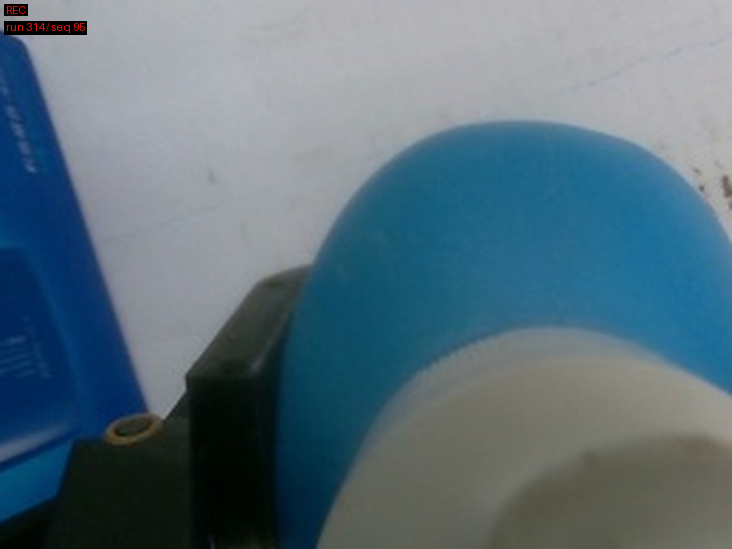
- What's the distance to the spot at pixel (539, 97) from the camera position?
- About 24.7 cm.
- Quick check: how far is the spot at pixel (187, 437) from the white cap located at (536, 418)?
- Around 4.3 cm, point to point.
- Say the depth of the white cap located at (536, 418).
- The white cap located at (536, 418) sits about 5.3 cm away.
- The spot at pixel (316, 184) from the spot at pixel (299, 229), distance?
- Just about 2.0 cm.
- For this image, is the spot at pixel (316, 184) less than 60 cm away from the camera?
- yes
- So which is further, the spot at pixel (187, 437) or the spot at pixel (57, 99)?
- The spot at pixel (57, 99) is further away.
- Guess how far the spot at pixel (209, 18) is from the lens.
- 25.9 cm.
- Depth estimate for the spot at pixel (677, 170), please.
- I'd say 24.2 cm.
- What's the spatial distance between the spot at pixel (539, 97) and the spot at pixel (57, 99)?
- Best guess: 19.9 cm.
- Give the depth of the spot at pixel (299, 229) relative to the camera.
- That's 26.2 cm.
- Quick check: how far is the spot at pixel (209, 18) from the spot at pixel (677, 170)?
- Straight line: 20.2 cm.
